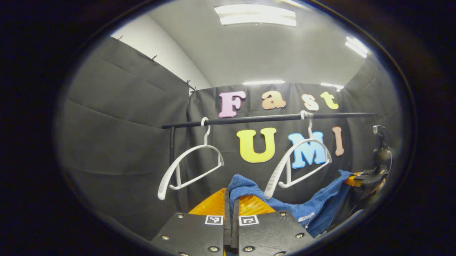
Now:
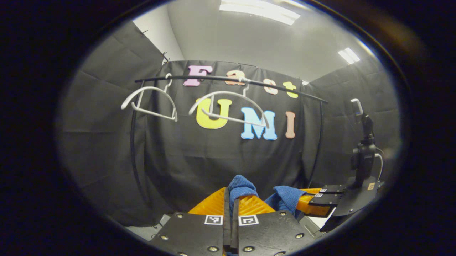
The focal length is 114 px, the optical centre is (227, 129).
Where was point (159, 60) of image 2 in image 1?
[185, 90]
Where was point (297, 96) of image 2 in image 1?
[337, 106]
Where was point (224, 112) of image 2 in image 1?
[269, 143]
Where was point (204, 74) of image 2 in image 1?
[238, 101]
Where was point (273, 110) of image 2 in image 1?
[320, 130]
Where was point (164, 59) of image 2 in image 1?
[190, 88]
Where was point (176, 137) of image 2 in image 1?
[222, 175]
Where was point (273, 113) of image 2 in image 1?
[320, 134]
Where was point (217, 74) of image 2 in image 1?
[252, 100]
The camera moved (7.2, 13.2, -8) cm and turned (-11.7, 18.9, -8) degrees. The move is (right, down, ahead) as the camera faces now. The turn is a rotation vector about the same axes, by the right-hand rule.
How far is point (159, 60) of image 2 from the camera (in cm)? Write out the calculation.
In image 1: (185, 90)
Lens distortion: too large to triangulate
Estimated depth ~ 92.6 cm
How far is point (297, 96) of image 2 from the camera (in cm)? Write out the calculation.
In image 1: (337, 106)
Lens distortion: too large to triangulate
Estimated depth ~ 112.5 cm
